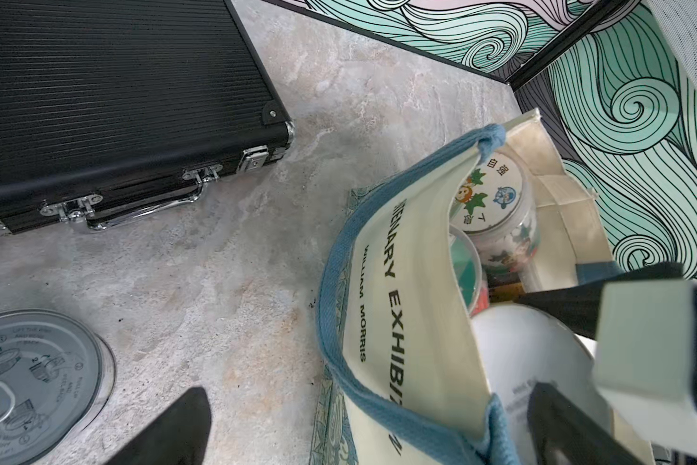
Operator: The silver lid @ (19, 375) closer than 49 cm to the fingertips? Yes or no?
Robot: yes
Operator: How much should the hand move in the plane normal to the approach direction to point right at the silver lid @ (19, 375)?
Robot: left 18.3 cm / down 5.8 cm
